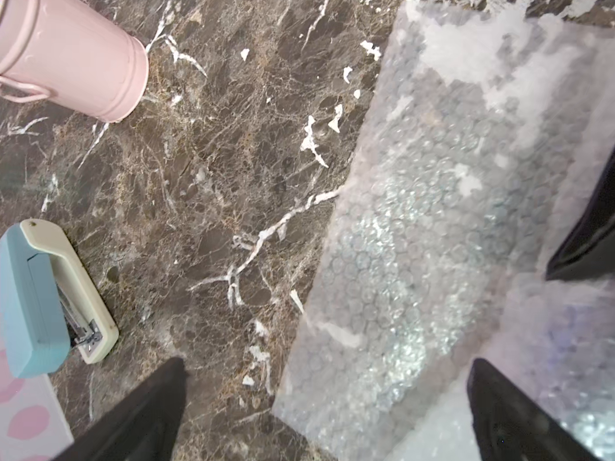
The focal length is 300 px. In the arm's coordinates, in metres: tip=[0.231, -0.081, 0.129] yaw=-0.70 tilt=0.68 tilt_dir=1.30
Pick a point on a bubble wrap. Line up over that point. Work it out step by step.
Bubble wrap: pixel (505, 102)
Spot straight below the gripper: (381, 305)
Error right in the picture ≈ 0.087 m
Error up in the picture ≈ 0.125 m
Picture right, in the arm's axes = (cos(yaw), sin(yaw)) = (cos(-0.70), sin(-0.70)) = (0.765, -0.644)
Picture up, in the arm's axes = (-sin(yaw), cos(yaw)) = (0.644, 0.765)
Move = error right * picture right + error up * picture up = 0.087 * (0.765, -0.644) + 0.125 * (0.644, 0.765) = (0.147, 0.040) m
New position = tip + move = (0.231, -0.081) + (0.147, 0.040) = (0.378, -0.041) m
Length of the move = sqrt(0.147^2 + 0.040^2) = 0.152 m
Lined up already (within 0.02 m)? 0.152 >= 0.02, so no
